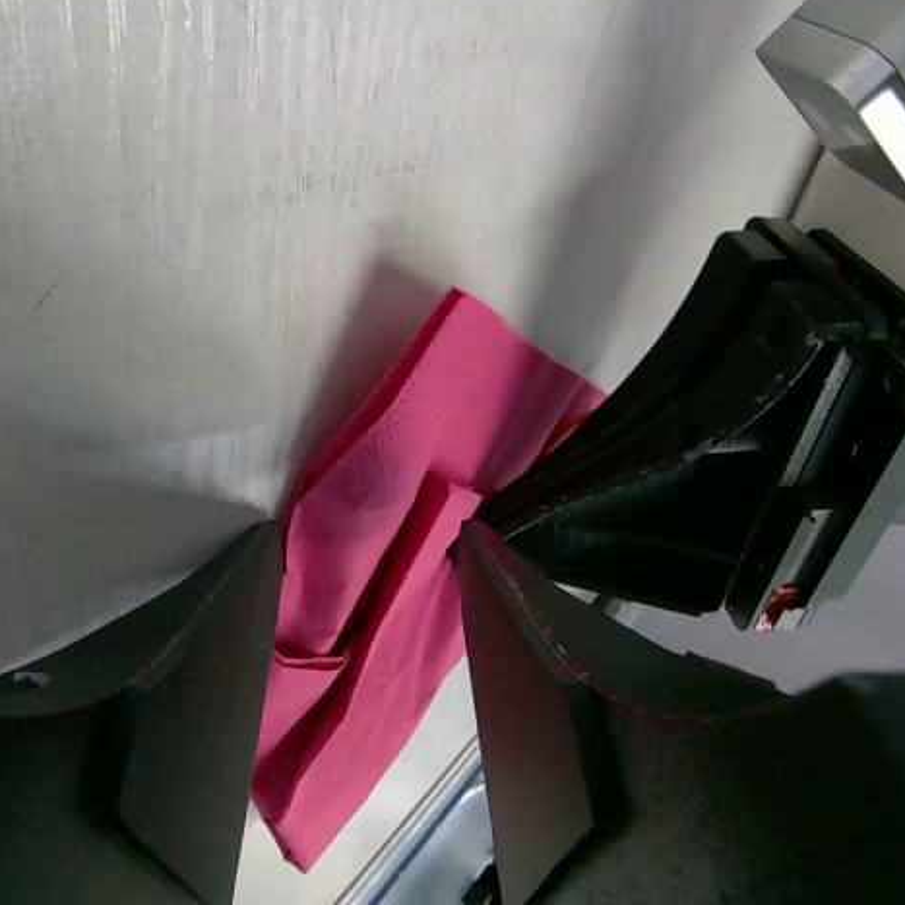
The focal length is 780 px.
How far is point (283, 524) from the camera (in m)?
0.157
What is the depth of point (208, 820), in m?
0.098
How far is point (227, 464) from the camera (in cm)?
13.4
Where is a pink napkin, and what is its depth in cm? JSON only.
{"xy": [473, 400], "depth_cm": 19.2}
